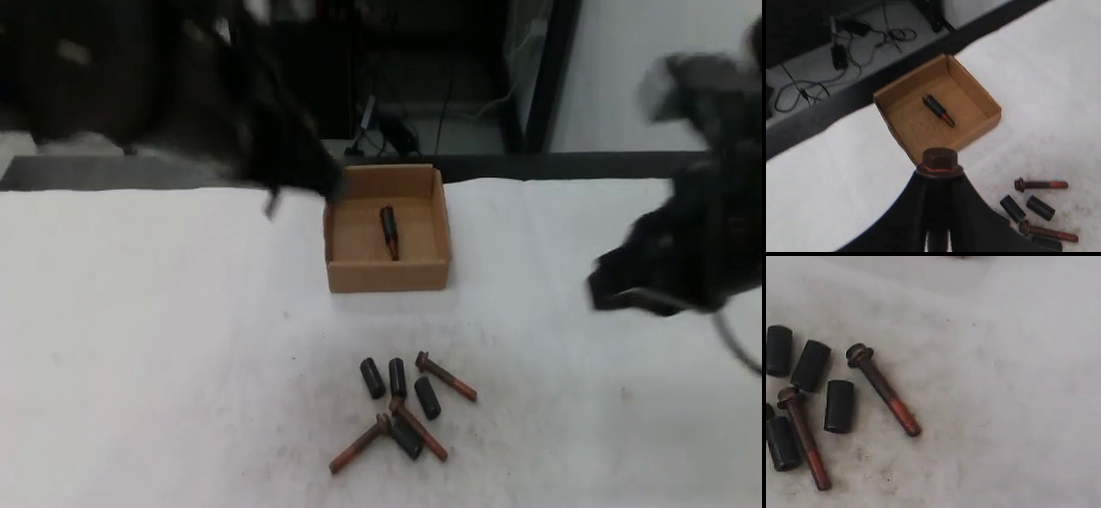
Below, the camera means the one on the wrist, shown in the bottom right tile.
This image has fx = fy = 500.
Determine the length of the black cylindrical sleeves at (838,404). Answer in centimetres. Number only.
3.5
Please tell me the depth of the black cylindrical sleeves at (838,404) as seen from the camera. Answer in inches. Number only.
13.0
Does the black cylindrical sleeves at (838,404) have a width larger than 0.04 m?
no
